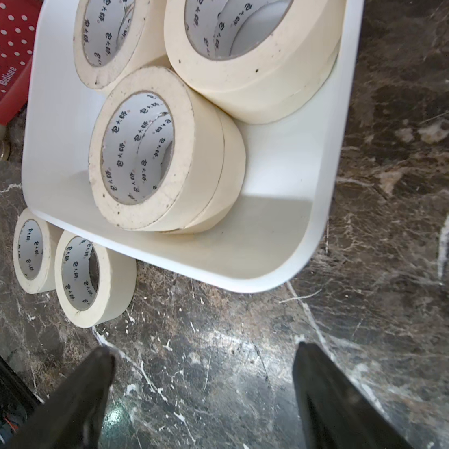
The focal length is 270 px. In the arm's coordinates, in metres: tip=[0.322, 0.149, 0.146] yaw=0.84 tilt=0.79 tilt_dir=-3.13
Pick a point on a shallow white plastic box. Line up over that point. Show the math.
Shallow white plastic box: pixel (280, 223)
Spot straight below the gripper: (307, 289)
Error right in the image ≈ -0.018 m
Error up in the image ≈ 0.047 m
Image right, in the arm's axes = (cos(yaw), sin(yaw)) = (cos(0.84), sin(0.84)) = (0.667, 0.745)
Image up, in the arm's axes = (-sin(yaw), cos(yaw)) = (-0.745, 0.667)
Move = error right × image right + error up × image up = -0.018 × (0.667, 0.745) + 0.047 × (-0.745, 0.667) = (-0.047, 0.018) m
Target = tip + move = (0.322, 0.149) + (-0.047, 0.018) = (0.275, 0.167) m
Distance to move = √((-0.047)² + 0.018²) = 0.050 m
Already lined up (within 0.02 m)? 0.050 ≥ 0.02, so no
